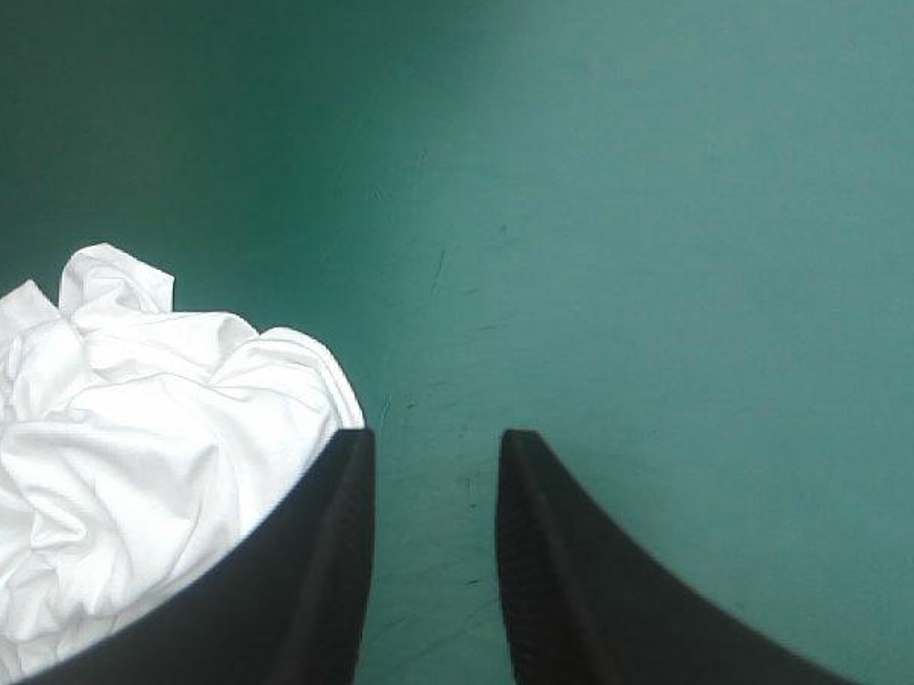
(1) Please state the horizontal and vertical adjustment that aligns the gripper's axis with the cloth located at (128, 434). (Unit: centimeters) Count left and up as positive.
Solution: [16.0, -14.1]
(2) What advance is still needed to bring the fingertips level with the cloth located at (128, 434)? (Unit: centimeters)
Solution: 24.2
